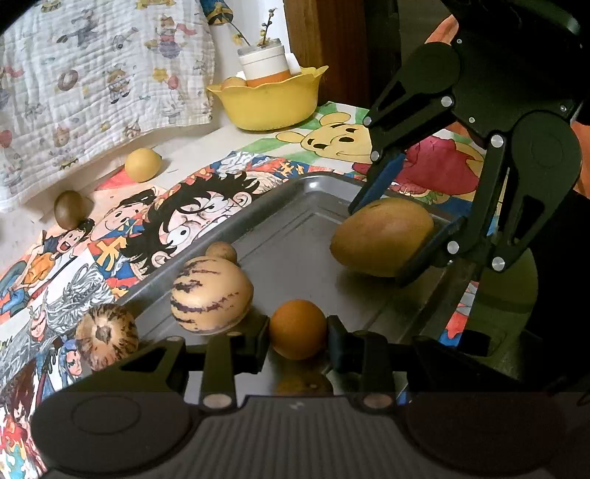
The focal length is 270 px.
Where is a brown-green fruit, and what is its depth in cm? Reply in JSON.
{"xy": [373, 243], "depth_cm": 16.6}
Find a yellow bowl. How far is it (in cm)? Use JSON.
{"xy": [265, 107], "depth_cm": 39.8}
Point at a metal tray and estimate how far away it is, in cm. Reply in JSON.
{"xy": [281, 237], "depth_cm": 24.5}
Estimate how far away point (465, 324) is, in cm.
15.9
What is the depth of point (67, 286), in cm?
23.2
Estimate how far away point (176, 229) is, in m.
0.278
